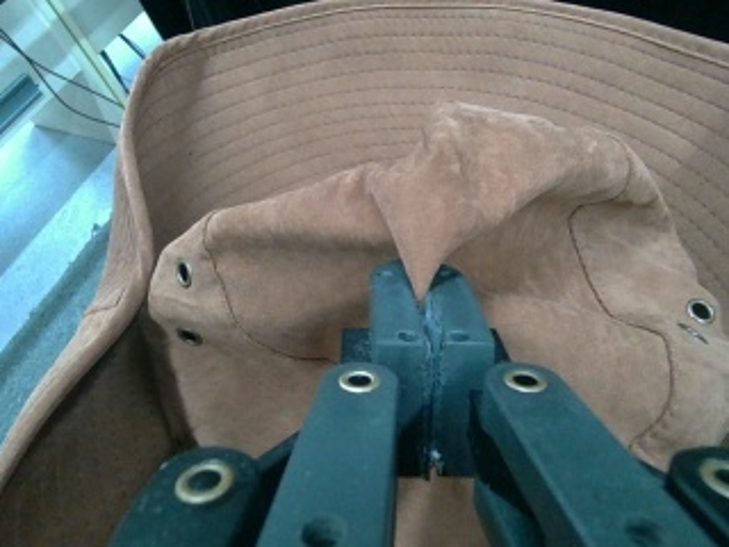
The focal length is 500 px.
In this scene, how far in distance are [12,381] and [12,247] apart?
49.1 cm

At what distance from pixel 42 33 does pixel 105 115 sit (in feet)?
0.938

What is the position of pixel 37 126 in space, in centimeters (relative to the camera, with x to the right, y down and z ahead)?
(-125.9, -56.6, 188.4)

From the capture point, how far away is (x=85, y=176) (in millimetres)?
1676

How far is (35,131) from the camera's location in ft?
6.145

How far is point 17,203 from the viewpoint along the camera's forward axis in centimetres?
165.9

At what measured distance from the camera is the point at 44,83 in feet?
4.364

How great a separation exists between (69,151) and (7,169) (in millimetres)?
234

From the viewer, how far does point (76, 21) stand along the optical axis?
135.0 centimetres

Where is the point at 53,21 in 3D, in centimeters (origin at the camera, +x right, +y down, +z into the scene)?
(-82.7, -66.9, 130.0)

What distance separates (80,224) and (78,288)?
252 mm

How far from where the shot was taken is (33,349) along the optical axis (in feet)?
4.366

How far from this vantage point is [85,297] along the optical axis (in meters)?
1.396

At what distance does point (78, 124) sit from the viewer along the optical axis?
5.688ft

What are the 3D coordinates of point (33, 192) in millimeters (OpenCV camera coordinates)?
(-1137, -278, 1679)

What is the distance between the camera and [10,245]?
1.559 meters
